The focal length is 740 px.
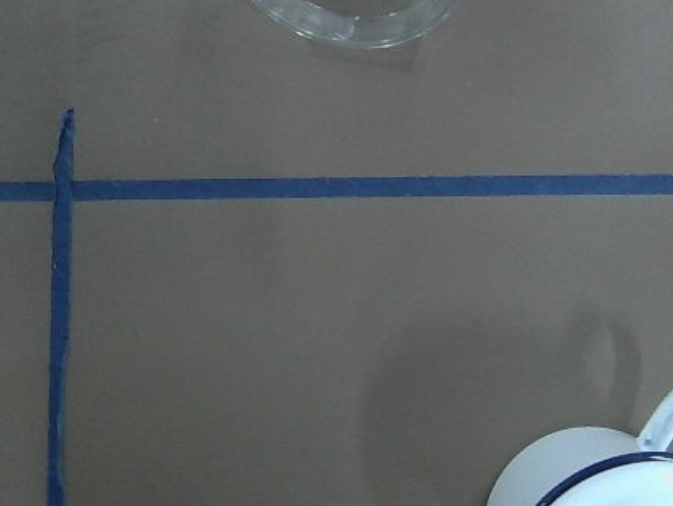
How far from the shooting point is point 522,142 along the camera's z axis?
1.161 ft

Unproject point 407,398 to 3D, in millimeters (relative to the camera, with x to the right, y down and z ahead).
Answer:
(34, 69, 350)

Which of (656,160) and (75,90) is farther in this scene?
(75,90)

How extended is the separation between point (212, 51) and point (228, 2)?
1.01 inches

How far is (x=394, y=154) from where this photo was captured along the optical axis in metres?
0.36

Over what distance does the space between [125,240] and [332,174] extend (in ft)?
0.34

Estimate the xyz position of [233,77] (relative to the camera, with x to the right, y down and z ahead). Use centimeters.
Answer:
(-4.9, -8.5, 36.9)

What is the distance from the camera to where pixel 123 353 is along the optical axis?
364 mm

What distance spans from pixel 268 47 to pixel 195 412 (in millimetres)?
179

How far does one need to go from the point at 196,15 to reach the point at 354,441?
220mm

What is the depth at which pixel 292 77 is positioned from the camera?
0.37 m

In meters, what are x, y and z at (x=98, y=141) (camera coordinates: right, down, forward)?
(-0.114, -0.054, 0.372)

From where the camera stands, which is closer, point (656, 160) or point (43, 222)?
point (656, 160)

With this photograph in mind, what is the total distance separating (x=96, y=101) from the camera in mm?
374

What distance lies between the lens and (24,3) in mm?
380

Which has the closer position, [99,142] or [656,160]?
[656,160]

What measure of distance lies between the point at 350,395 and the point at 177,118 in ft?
0.52

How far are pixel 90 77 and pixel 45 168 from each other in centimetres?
4.9

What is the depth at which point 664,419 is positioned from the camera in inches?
12.16

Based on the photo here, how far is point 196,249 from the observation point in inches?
14.34

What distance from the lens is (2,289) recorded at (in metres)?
0.37
